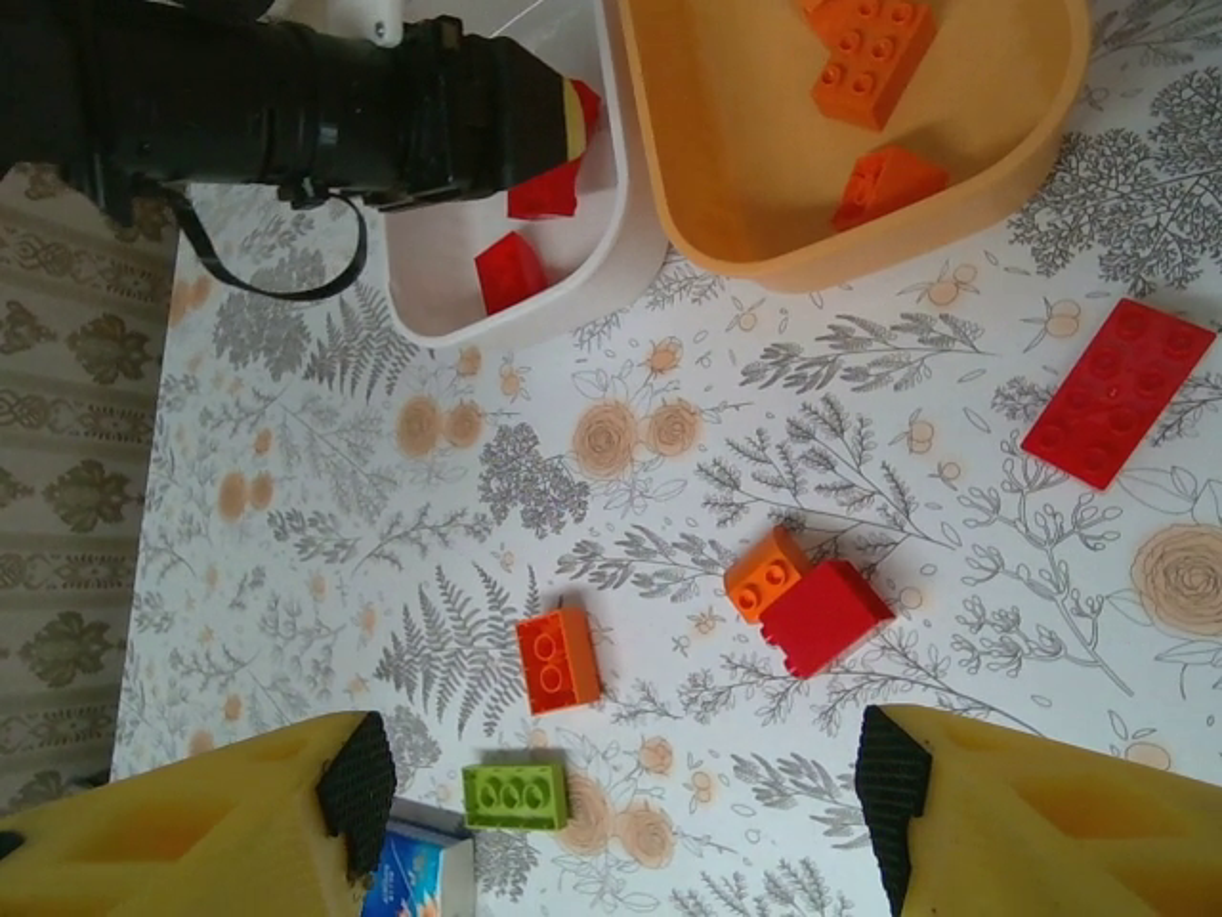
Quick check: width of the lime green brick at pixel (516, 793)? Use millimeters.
about 31 millimeters
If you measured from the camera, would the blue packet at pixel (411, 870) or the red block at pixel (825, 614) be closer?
the red block
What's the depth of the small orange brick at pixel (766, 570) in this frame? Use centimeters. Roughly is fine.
about 31 centimeters
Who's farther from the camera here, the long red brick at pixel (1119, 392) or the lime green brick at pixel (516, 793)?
the lime green brick
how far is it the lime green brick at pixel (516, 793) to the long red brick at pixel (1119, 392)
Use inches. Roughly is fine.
about 13 inches
